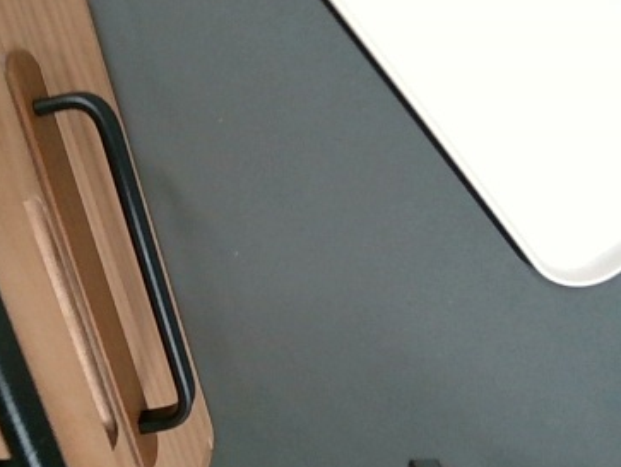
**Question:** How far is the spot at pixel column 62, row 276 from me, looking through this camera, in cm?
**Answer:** Around 27.2 cm.

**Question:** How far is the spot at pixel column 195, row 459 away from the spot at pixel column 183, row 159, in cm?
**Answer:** Around 19.2 cm, point to point.

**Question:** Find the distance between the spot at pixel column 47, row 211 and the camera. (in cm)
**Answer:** Close to 27.1 cm.

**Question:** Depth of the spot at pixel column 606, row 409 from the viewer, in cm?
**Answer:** Approximately 47.1 cm.

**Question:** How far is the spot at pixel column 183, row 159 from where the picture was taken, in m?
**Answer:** Maybe 0.417 m.

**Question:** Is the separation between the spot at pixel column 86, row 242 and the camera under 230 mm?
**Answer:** nope

